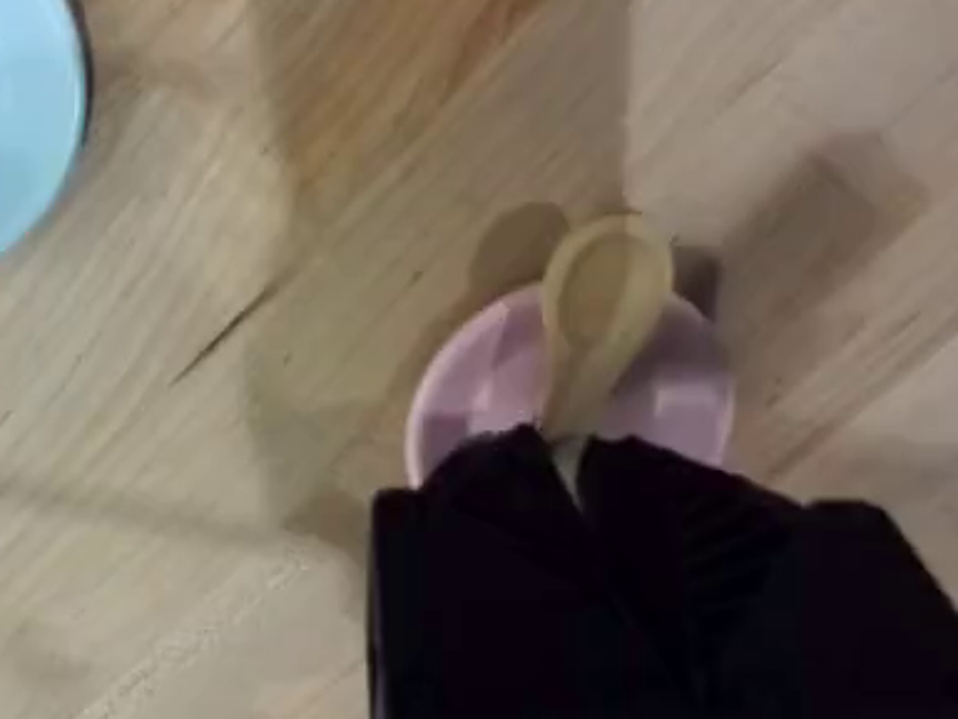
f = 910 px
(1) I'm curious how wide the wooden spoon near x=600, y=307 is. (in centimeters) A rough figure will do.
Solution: 3cm
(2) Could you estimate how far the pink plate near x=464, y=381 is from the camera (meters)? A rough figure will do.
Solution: 0.21m
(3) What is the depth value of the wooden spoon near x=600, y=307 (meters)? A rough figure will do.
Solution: 0.21m
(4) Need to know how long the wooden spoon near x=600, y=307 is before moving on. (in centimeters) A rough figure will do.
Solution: 4cm
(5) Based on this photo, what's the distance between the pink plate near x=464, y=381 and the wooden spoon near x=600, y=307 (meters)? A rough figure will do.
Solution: 0.04m
